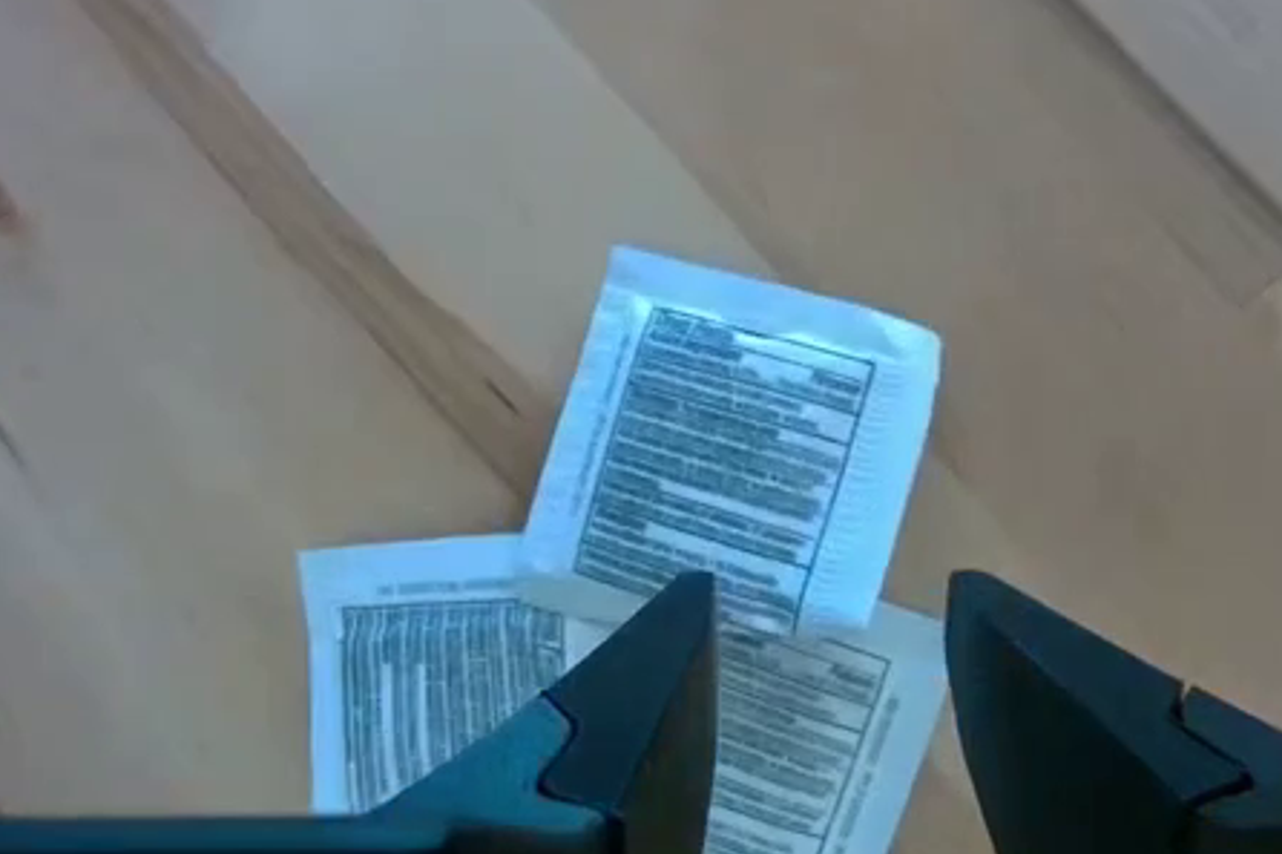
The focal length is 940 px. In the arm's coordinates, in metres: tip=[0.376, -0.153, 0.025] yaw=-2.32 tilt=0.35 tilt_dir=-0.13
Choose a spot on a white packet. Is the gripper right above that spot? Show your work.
White packet: pixel (740, 441)
Spot straight below the gripper: (870, 588)
Gap right in the image: about -0.020 m
Gap up in the image: about 0.020 m
Image right, in the arm's axes = (cos(yaw), sin(yaw)) = (cos(-2.32), sin(-2.32)) = (-0.681, -0.732)
Image up, in the arm's axes = (-sin(yaw), cos(yaw)) = (0.732, -0.681)
Move = gap right * image right + gap up * image up = -0.020 * (-0.681, -0.732) + 0.020 * (0.732, -0.681) = (0.028, 0.001) m
Target = tip + move = (0.376, -0.153) + (0.028, 0.001) = (0.404, -0.152) m
Length of the move = sqrt(0.028^2 + 0.001^2) = 0.028 m
Lined up (within 0.02 m)? 0.028 >= 0.02, so no
